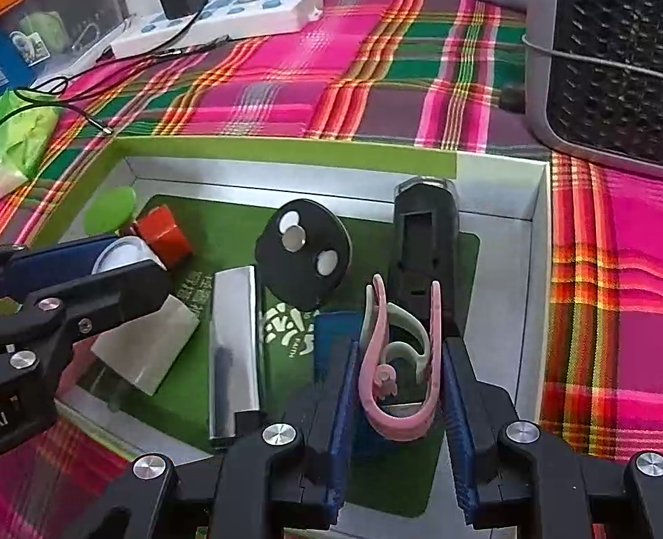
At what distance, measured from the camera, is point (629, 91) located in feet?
0.465

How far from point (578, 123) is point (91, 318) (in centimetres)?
21.2

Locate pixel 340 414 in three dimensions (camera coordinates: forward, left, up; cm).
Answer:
(8.9, -0.1, -3.1)

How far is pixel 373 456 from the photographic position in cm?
13.0

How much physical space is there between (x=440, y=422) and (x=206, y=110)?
256 mm

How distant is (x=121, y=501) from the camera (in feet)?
0.200

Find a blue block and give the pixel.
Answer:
[335, 333]

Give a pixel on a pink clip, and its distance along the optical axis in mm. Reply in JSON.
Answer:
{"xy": [401, 369], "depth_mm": 121}

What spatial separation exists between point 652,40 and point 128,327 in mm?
245

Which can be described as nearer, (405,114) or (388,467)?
(388,467)

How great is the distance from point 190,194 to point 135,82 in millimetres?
226

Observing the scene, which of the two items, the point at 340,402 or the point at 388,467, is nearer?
the point at 340,402

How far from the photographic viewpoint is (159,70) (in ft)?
1.206

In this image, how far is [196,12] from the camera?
390mm

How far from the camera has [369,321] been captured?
0.399 ft

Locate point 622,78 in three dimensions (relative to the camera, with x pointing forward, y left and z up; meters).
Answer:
(0.140, -0.123, 0.082)

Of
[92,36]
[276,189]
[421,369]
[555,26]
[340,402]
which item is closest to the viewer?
[340,402]

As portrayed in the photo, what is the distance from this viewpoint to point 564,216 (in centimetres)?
17.2

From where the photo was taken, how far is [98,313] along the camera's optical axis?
0.118m
